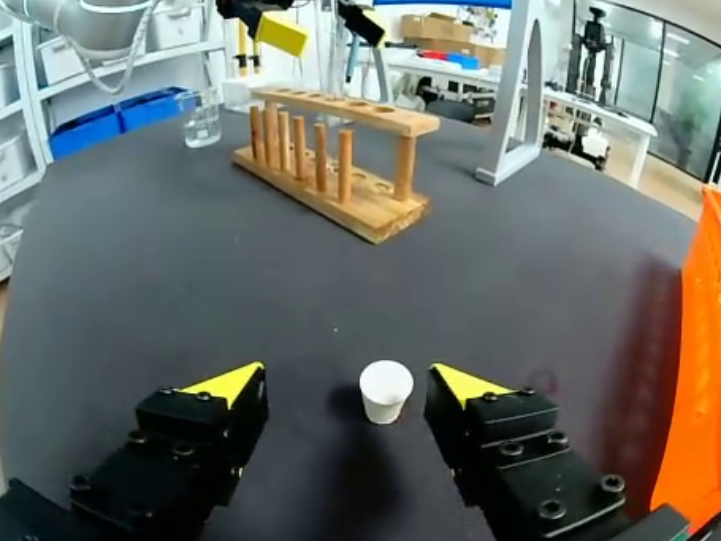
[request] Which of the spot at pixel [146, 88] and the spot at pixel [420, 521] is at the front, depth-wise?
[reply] the spot at pixel [420, 521]
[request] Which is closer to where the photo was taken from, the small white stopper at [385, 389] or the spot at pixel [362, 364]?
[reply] the small white stopper at [385, 389]
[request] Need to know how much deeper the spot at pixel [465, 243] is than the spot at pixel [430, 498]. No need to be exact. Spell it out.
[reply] fourteen centimetres
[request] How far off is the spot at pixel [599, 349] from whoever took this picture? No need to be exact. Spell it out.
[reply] sixteen centimetres
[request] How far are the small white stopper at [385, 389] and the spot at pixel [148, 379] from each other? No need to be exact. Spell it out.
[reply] thirteen centimetres
